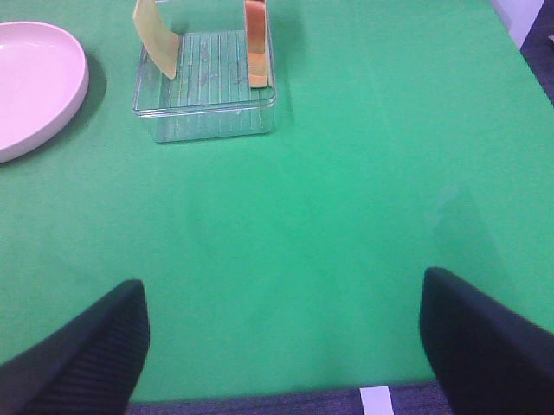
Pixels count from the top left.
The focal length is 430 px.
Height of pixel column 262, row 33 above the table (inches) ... 2.7
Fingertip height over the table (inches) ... 8.4
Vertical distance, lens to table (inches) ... 13.0
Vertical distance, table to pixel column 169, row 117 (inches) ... 1.5
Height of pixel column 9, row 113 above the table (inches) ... 0.6
